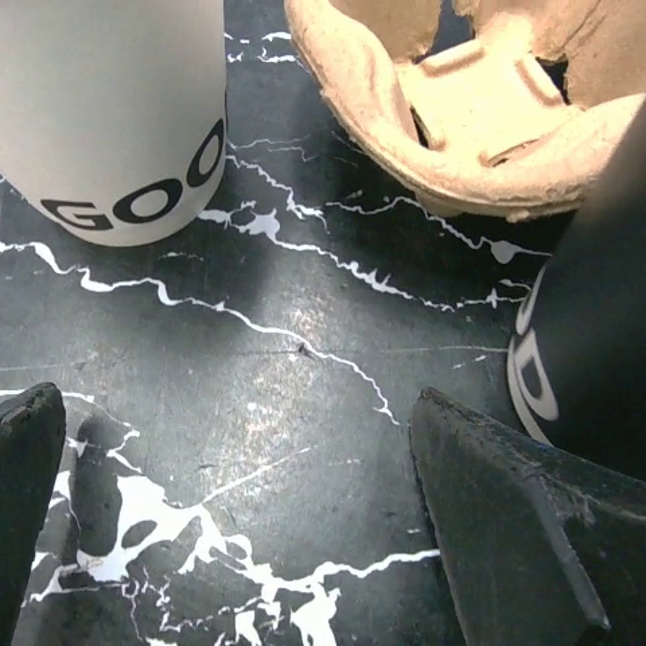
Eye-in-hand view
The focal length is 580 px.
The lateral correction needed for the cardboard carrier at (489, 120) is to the right.
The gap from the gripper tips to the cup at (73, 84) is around 8cm.
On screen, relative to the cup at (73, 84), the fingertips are lower.
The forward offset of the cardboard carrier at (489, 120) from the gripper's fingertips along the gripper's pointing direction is 8cm.
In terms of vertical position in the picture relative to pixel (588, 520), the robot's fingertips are further up.
